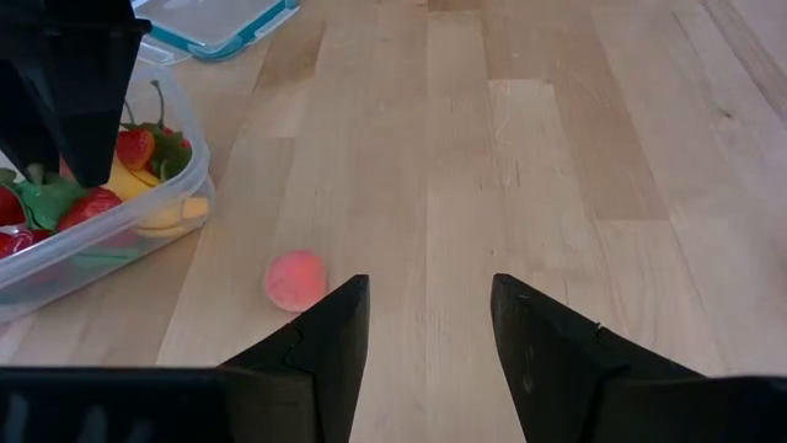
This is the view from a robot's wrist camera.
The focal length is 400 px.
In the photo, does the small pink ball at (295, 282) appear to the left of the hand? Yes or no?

yes

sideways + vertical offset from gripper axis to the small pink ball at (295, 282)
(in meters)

left 0.06 and down 0.04

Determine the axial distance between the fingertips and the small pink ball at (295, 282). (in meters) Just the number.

0.08

